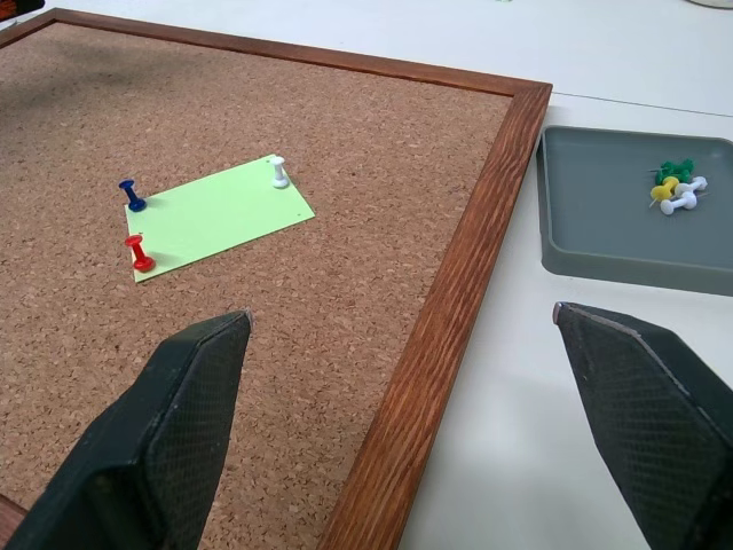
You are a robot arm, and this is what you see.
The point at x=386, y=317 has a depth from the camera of 6.2 inches.
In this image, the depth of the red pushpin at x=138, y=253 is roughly 6.8 inches.
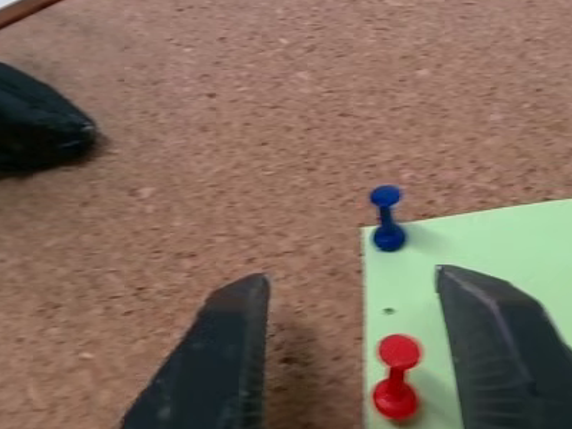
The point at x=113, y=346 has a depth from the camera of 4.6 inches.
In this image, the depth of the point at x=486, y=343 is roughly 2.8 inches.
